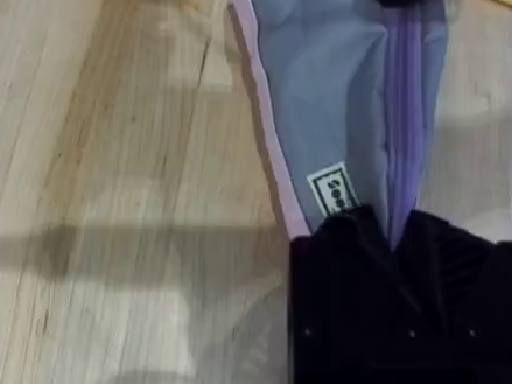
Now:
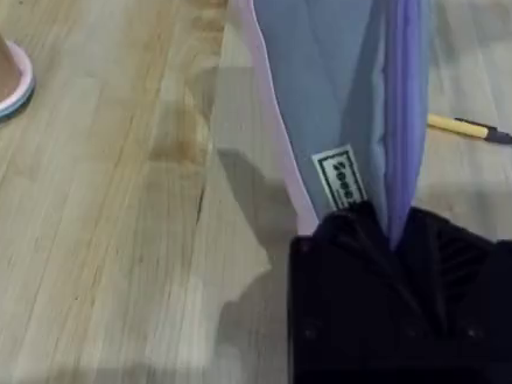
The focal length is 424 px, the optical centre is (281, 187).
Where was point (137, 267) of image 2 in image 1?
[128, 127]
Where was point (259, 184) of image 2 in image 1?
hidden
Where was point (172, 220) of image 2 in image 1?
[170, 76]
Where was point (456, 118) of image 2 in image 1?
out of view
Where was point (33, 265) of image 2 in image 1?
[8, 113]
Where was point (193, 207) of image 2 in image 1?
[194, 63]
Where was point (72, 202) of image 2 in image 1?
[52, 44]
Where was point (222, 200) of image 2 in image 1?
[229, 59]
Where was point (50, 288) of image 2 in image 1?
[30, 141]
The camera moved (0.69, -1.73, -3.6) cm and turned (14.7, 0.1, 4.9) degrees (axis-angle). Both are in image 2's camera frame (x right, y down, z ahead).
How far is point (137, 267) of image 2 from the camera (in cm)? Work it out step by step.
In image 1: (128, 127)
Lens distortion: small
With the camera's turn undone = (128, 127) rotated by (-14.7, -0.1, -4.9) degrees = (127, 250)
Shift in y = 250 - 267 = -17 px
Pixels from centre = 250 - 187 = 63 px
Depth = (focal length · move down - pixels from centre · move ahead) / shift = (424 · (-1.73) - 63 · (-3.6)) / (-17) = (-733.52 - (-226.8)) / (-17) = -506.72 / (-17) = 29.8 cm
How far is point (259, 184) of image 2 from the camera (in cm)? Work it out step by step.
In image 1: hidden, so can't triangulate
Estimated depth ≈ 33.8 cm
